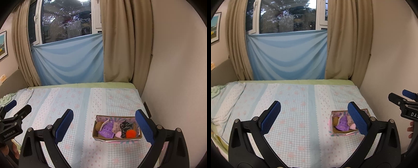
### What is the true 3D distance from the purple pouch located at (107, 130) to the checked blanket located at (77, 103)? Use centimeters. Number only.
40.7

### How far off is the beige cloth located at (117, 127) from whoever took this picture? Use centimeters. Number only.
47.1

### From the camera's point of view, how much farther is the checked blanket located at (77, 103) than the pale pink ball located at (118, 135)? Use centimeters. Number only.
29.4

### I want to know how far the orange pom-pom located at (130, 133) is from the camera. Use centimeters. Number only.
41.0

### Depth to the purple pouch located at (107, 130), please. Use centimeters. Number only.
47.9

